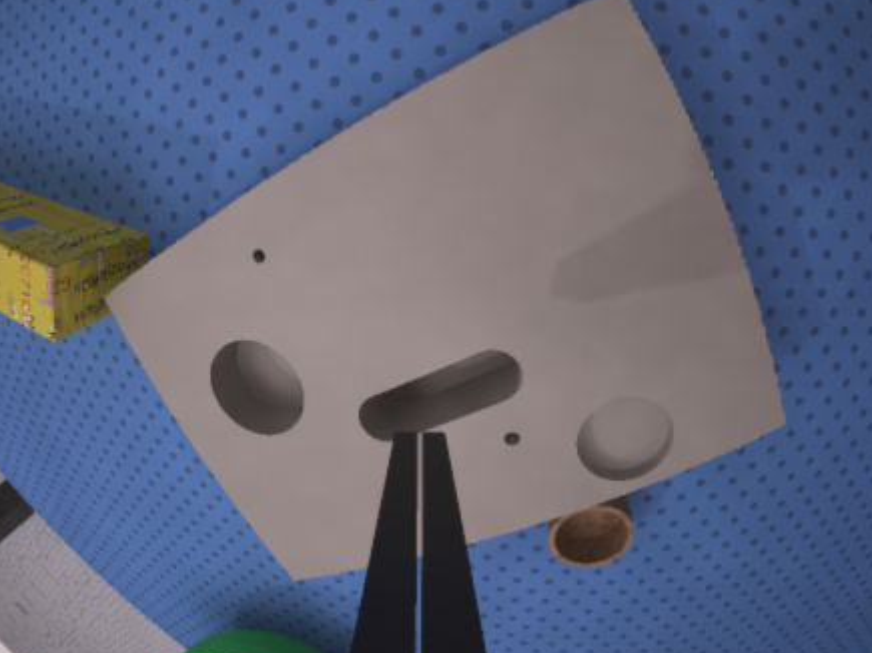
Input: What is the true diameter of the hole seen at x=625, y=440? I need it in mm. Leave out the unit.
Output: 32
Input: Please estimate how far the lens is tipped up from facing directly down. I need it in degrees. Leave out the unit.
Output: 23
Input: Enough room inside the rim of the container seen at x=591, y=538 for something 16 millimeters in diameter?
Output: yes
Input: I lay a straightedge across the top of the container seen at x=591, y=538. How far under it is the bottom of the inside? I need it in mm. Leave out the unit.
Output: 16
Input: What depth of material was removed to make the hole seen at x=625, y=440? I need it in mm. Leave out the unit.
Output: 6
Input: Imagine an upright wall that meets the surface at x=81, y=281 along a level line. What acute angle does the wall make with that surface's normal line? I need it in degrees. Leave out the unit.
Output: 90
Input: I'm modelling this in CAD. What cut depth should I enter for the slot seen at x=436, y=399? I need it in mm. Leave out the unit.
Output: 28
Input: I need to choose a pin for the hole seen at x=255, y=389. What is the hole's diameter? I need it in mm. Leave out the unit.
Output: 37
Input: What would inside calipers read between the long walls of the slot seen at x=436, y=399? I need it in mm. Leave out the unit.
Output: 18
